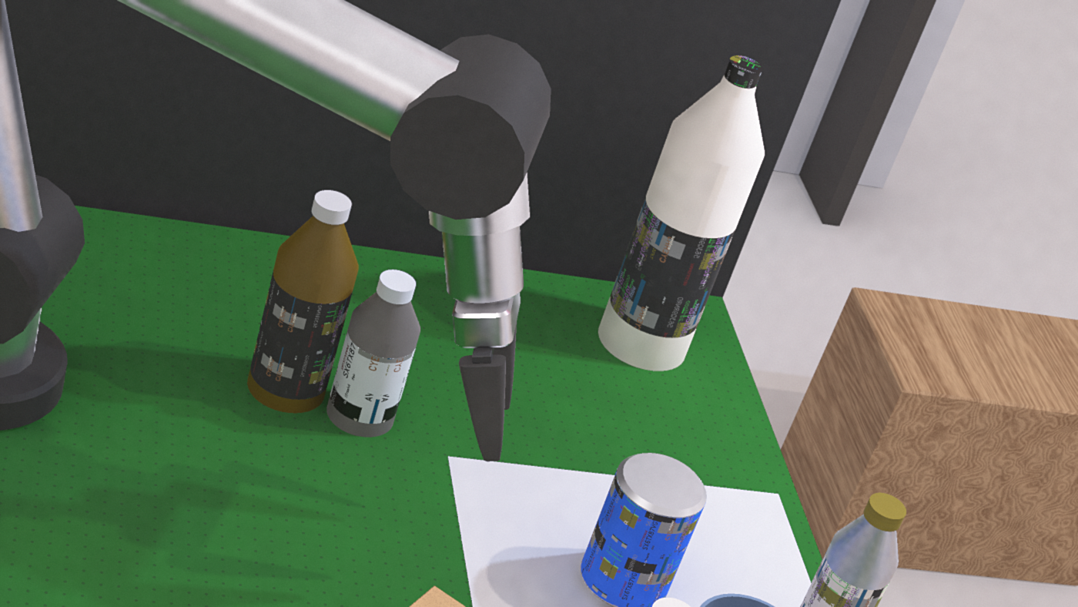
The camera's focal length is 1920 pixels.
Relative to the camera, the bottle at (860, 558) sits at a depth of 1.48 m.
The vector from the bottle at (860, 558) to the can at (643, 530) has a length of 0.17 m.
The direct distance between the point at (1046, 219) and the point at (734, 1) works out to 2.77 m.
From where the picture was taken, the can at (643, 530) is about 1.48 m away.
